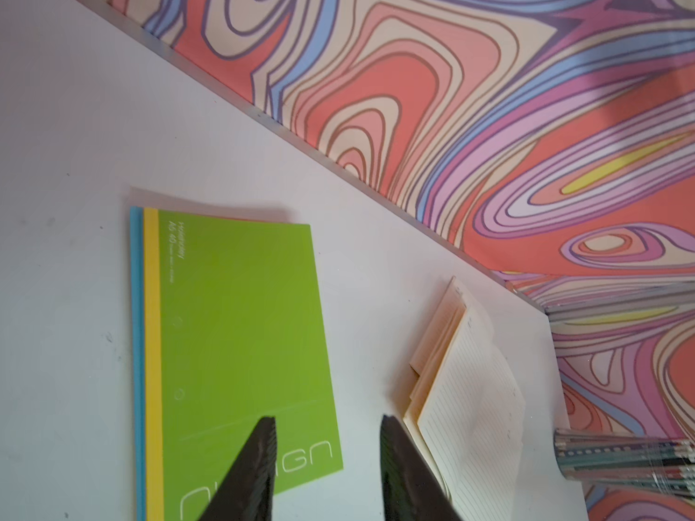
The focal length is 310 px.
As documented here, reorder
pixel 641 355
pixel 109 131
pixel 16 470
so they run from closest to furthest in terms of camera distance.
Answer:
pixel 16 470
pixel 109 131
pixel 641 355

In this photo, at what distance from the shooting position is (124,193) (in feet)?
0.778

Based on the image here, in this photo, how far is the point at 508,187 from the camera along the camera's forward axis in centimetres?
49.2

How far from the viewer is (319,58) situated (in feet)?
1.102

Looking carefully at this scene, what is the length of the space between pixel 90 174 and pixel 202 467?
0.707 feet

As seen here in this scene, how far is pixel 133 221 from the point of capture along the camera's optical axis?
22.7 cm

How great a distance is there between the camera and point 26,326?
0.592 feet

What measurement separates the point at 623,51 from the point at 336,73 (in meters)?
0.283

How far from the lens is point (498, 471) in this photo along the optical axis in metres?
0.482

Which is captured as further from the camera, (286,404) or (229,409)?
(286,404)

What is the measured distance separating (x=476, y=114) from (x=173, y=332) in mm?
390

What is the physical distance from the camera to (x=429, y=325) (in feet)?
1.534

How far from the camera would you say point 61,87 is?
22.7 cm

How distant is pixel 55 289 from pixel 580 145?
563mm

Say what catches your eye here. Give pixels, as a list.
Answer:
- open notebook [472,408]

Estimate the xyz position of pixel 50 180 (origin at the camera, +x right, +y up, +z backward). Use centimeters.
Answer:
(-21.1, 5.3, -20.7)

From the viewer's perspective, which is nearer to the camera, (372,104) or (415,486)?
(415,486)

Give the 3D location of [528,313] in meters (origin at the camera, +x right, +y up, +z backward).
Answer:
(0.402, -0.113, -0.736)
